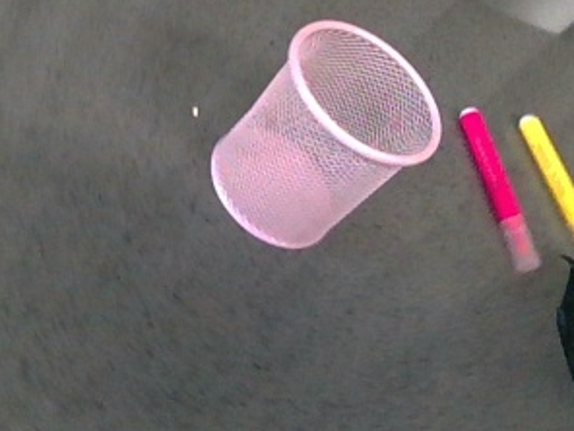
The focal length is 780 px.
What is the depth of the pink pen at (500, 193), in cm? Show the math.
Physical size ≈ 13.4 cm
Opposite edges: (468, 107), (530, 271)
Size in pixels = √((530 - 468)² + (271 - 107)²) = 175 px
Depth = focal length · physical size / size in pixels = 780 · 13.4 / 175 = 59.7 cm
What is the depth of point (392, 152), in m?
0.42
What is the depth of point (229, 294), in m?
0.40
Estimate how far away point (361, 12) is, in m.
0.64
